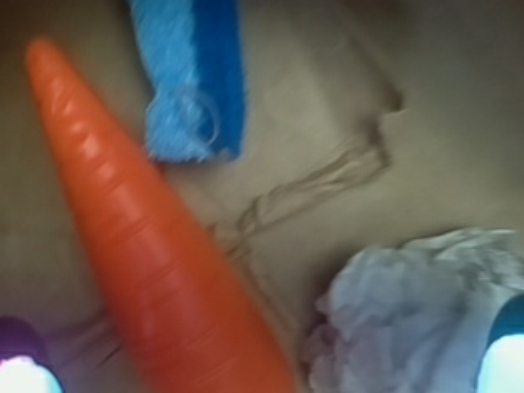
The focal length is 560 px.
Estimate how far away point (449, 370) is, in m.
0.104
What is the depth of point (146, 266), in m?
0.106
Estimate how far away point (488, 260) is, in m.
0.120
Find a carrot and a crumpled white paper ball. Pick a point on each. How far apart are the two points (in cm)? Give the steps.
Carrot: at (166, 270), depth ≈ 10.6 cm
Crumpled white paper ball: at (419, 360), depth ≈ 10.5 cm
Gap in the image plane ≈ 5.2 cm
Depth gap = 10.6 - 10.5 = 0.1 cm
Total distance = √(gap in the image plane² + depth gap²) = √(5.2² + 0.1²) = 5.2 cm
